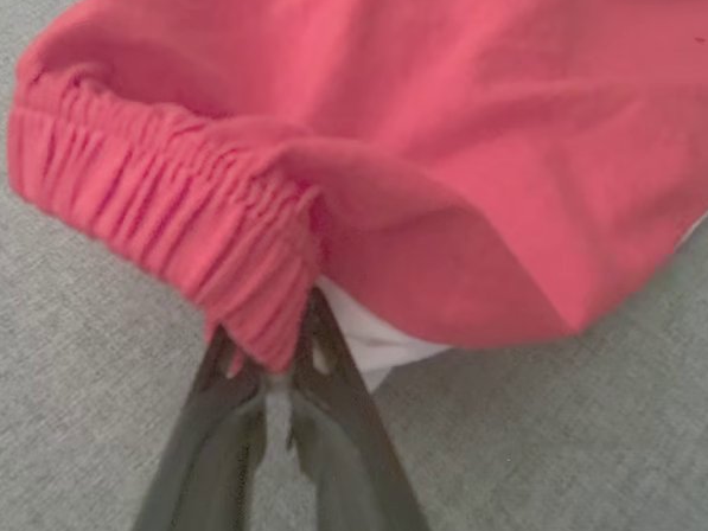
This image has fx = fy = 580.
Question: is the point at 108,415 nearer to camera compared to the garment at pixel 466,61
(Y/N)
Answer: Y

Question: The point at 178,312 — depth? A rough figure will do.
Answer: 13 cm

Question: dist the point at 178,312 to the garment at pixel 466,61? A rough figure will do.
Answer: 9 cm

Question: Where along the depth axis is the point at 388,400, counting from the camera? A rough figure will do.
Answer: 13 cm

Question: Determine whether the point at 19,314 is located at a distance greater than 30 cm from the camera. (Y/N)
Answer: N

